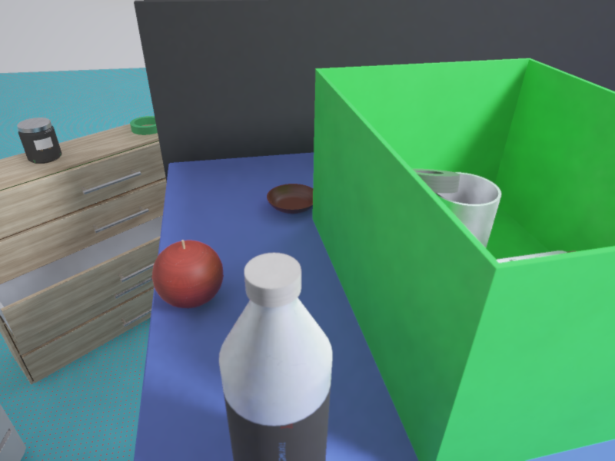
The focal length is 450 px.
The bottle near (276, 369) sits 24.7 centimetres from the camera.
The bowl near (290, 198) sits 72.6 centimetres from the camera.
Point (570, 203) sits 57.3 centimetres from the camera.
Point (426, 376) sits 34.3 centimetres from the camera.
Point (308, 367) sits 25.4 centimetres from the camera.
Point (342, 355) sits 46.9 centimetres from the camera.
